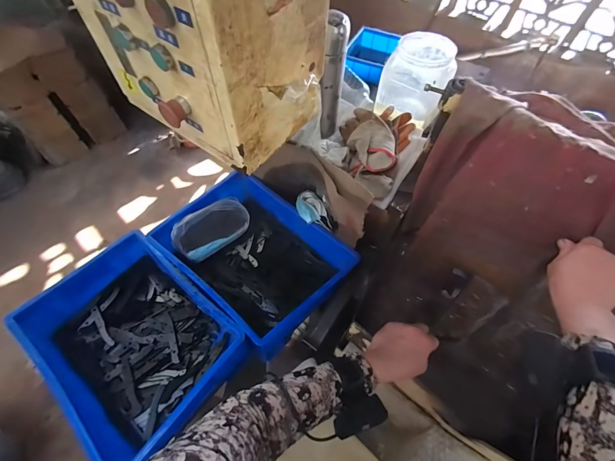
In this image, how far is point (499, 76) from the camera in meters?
1.975

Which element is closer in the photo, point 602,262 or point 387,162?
point 602,262

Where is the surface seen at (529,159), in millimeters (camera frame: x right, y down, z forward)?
(332, -106, 463)

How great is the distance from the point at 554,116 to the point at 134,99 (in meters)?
0.736

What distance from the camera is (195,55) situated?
13.43 inches

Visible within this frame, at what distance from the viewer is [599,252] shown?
0.388 metres

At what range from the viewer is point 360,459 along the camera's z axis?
0.557 meters

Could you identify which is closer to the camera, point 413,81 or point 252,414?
point 252,414

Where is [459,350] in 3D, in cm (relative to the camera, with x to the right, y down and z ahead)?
(31.1, 24.5, 63.2)

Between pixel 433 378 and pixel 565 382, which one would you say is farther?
pixel 433 378

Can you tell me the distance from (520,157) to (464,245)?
0.167 metres

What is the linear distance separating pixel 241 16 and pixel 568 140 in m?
0.477

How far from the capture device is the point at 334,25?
525 millimetres

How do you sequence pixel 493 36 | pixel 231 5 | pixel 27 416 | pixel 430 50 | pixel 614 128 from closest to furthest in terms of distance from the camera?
pixel 231 5
pixel 614 128
pixel 430 50
pixel 27 416
pixel 493 36

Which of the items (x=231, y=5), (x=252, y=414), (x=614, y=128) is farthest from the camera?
(x=614, y=128)

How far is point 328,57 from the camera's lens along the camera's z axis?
57.4 centimetres

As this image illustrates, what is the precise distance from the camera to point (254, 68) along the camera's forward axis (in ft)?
1.208

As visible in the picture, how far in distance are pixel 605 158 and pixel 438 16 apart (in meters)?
2.180

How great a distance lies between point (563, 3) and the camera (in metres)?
1.696

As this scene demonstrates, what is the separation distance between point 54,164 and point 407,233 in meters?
2.034

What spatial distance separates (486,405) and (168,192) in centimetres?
173.5

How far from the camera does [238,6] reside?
30.2 cm

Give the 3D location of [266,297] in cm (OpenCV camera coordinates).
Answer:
(-10.0, 16.4, 75.8)
